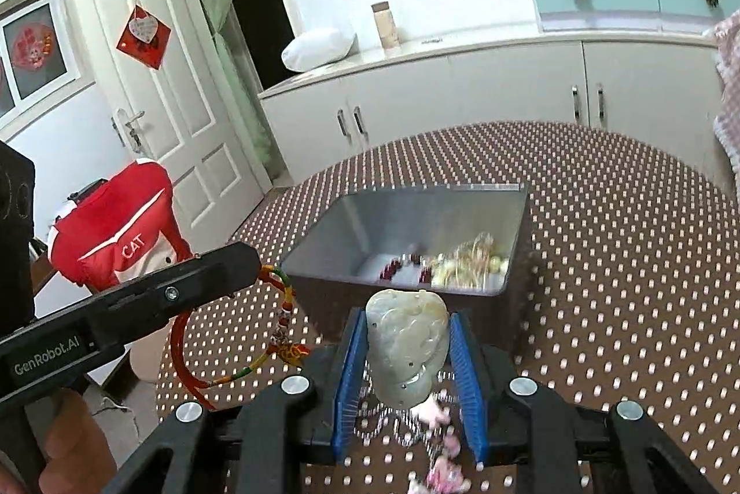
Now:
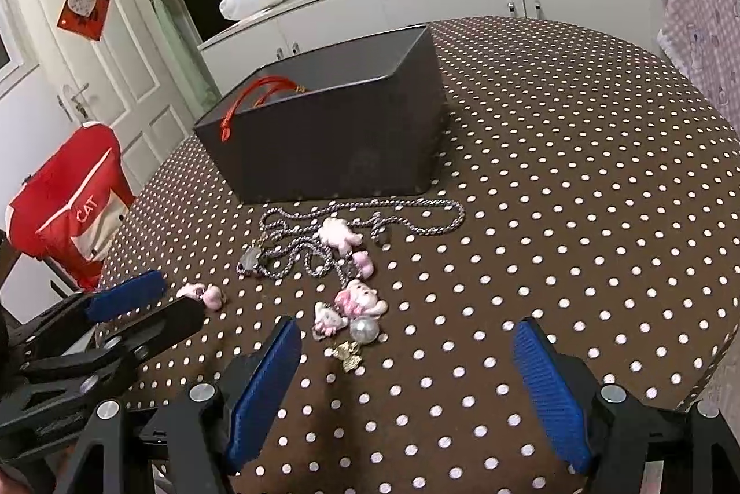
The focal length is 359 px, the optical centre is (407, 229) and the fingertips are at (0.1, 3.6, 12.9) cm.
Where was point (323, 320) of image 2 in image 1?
out of view
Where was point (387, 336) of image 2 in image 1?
out of view
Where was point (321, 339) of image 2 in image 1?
out of view
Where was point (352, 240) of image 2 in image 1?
[441, 419]
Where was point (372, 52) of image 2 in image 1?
[480, 208]
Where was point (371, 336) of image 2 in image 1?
out of view
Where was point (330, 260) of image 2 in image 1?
[418, 432]
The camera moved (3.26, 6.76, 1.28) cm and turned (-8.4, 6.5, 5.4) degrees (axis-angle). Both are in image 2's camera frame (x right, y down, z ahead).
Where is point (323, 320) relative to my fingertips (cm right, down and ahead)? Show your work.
Same point in image 1: out of view, so can't triangulate
Estimated depth ≈ 14.0 cm
Right of the camera ≈ -3.4 cm
Down from the camera ≈ 3.7 cm
From the fingertips = (right, down, depth) - fingertips = (-3.4, 3.7, 14.0) - (0.1, 3.6, 12.9) = (-3.5, 0.1, 1.1) cm
Would the fingertips close on that exact spot? maybe
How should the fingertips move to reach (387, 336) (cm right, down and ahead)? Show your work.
Same point in image 1: out of view, so can't triangulate
Estimated depth ≈ 13.7 cm
Right of the camera = (x - centre x) × depth / focal length = (387 - 407) × 13.7 / 359 = -0.8 cm
Down from the camera = (y - centre y) × depth / focal length = (336 - 229) × 13.7 / 359 = 4.1 cm
From the fingertips = (right, down, depth) - fingertips = (-0.8, 4.1, 13.7) - (0.1, 3.6, 12.9) = (-0.9, 0.5, 0.8) cm
Would the fingertips close on that exact spot? maybe
